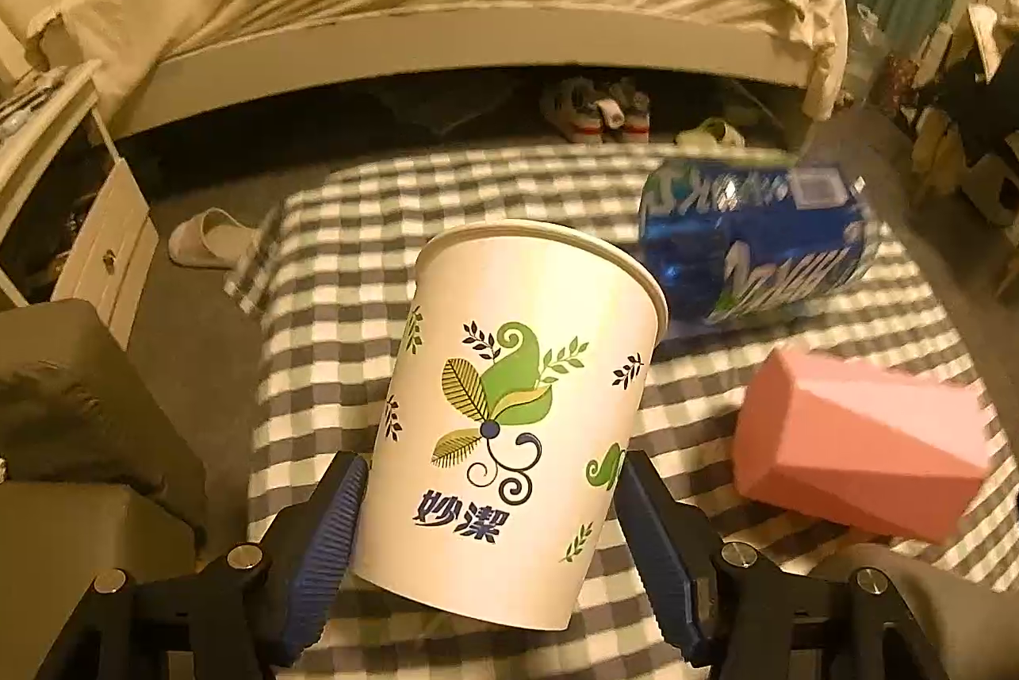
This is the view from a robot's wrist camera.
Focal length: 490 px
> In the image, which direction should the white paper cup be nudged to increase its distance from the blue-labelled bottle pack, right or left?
left
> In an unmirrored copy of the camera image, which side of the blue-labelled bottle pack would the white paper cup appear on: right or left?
left
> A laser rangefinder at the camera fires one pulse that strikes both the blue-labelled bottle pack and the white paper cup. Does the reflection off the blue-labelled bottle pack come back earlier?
no
